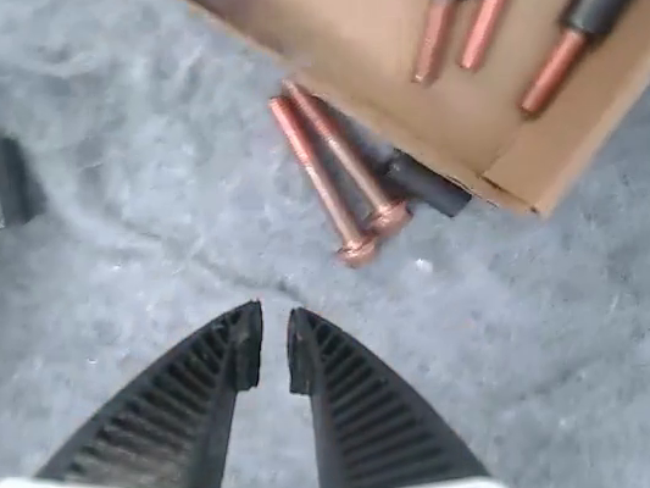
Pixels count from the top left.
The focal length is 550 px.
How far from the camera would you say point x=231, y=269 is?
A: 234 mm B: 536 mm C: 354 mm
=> A
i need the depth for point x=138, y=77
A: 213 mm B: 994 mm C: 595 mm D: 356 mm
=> A
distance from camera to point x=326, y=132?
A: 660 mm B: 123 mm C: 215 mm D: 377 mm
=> C
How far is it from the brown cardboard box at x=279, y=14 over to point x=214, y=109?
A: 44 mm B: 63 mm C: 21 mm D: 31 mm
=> A
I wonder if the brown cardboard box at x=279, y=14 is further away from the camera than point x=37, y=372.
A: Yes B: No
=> B
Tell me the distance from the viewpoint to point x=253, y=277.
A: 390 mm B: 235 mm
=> B
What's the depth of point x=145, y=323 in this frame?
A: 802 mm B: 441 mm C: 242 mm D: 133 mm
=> C
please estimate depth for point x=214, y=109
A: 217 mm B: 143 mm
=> A
